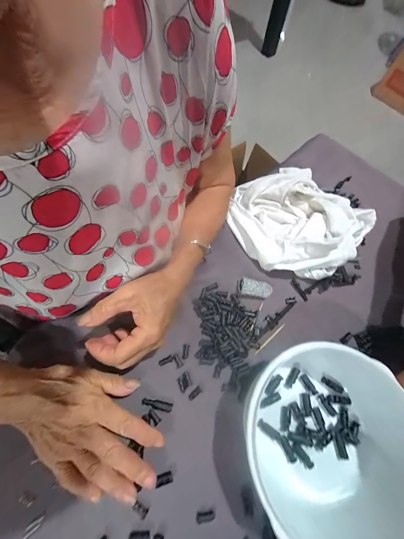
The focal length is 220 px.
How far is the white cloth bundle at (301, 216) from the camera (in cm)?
34.2
